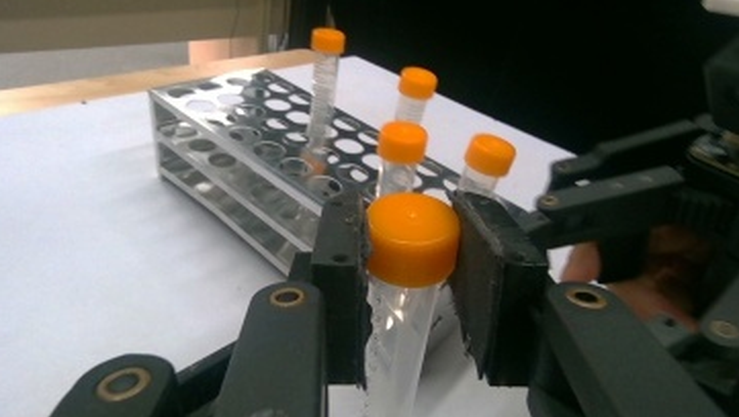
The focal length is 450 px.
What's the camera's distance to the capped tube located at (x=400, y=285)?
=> About 9.1 centimeters
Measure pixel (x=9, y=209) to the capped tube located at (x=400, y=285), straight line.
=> About 31.2 centimeters
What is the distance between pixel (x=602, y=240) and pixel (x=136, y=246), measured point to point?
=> About 26.3 centimeters
